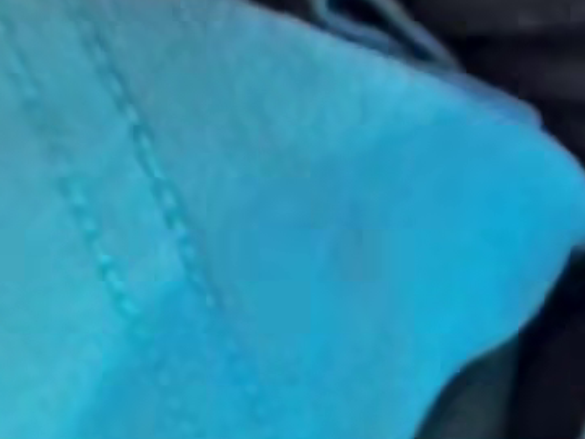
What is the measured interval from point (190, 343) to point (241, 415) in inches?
0.43

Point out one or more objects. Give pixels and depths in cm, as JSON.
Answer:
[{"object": "teal fabric", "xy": [199, 267], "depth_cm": 6.2}]

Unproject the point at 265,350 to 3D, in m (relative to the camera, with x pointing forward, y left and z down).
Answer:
(0.065, 0.003, 0.017)

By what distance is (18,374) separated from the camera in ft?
0.185

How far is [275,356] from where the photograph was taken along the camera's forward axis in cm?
6.5

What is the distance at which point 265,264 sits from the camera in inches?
2.64

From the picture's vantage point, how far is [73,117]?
0.171 ft

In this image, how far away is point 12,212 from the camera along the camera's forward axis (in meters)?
0.055

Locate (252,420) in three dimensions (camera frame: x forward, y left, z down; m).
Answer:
(0.062, 0.005, 0.025)

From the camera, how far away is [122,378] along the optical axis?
64 mm

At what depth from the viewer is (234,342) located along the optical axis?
63mm

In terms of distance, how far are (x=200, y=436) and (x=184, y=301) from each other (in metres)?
0.018

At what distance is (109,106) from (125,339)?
0.029 metres

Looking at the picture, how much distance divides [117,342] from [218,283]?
15mm

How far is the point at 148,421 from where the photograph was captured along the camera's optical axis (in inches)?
2.54
